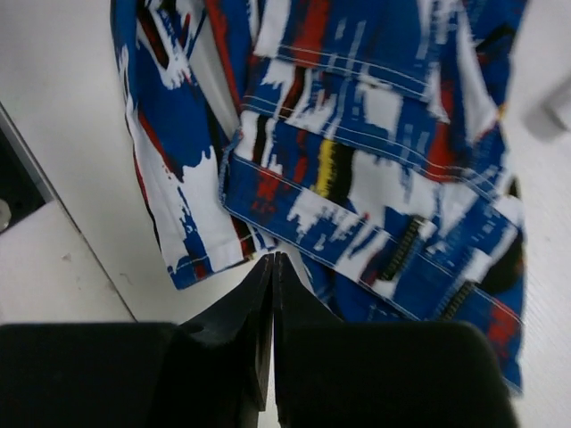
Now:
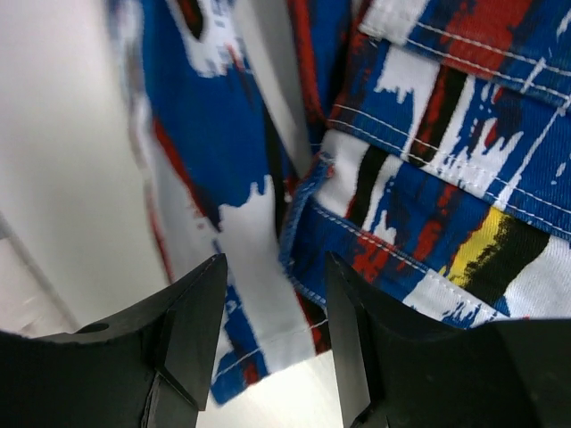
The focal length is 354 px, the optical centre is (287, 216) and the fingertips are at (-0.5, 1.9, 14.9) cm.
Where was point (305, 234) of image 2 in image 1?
[230, 175]
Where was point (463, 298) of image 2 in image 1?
[326, 204]
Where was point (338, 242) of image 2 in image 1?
[249, 176]
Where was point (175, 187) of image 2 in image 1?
[153, 154]
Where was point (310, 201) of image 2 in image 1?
[231, 154]
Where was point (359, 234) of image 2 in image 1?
[259, 169]
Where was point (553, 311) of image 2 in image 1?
[377, 203]
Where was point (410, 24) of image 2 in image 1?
[278, 46]
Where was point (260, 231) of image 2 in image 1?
[207, 180]
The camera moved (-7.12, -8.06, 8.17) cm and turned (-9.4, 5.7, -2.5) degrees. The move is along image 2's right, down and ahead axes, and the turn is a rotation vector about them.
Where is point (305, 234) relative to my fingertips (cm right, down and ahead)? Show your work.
Match in image 1: (230, 175)
Lens distortion: small
Without the rotation = (230, 175) rotated by (9.4, -5.7, 2.5) degrees = (194, 109)
Disparity in y = 109 - 234 = -125 px
Pixels from centre = 109 - 216 = -107 px
Depth = (focal length * move down - pixels from centre * move ahead) / disparity = (354 * (-8.06) - (-107) * 8.17) / (-125) = (-2853.24 - (-874.19)) / (-125) = -1979.05 / (-125) = 15.8 cm
Right of the camera = (x - centre x) * depth / focal length = (305 - 287) * 15.8 / 354 = 0.8 cm
Down from the camera = (y - centre y) * depth / focal length = (234 - 216) * 15.8 / 354 = 0.8 cm
Offset = (right, down, depth) - fingertips = (0.8, 0.8, 15.8) - (-0.5, 1.9, 14.9) = (1.3, -1.1, 0.9) cm
If I closed now, would that point be between the fingertips? maybe
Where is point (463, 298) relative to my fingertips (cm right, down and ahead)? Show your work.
Match in image 1: (326, 204)
Lens distortion: small
Without the rotation = (326, 204) rotated by (9.4, -5.7, 2.5) degrees = (293, 146)
Disparity in x = 293 - 463 = -170 px
Pixels from centre = 293 - 287 = 6 px
Depth = (focal length * move right - pixels from centre * move ahead) / disparity = (354 * (-7.12) - 6 * 8.17) / (-170) = (-2520.48 - 49.02) / (-170) = -2569.5 / (-170) = 15.1 cm
Right of the camera = (x - centre x) * depth / focal length = (463 - 287) * 15.1 / 354 = 7.5 cm
Down from the camera = (y - centre y) * depth / focal length = (298 - 216) * 15.1 / 354 = 3.5 cm
Offset = (right, down, depth) - fingertips = (7.5, 3.5, 15.1) - (-0.5, 1.9, 14.9) = (8.0, 1.6, 0.2) cm
If I closed now, would that point be between the fingertips? no
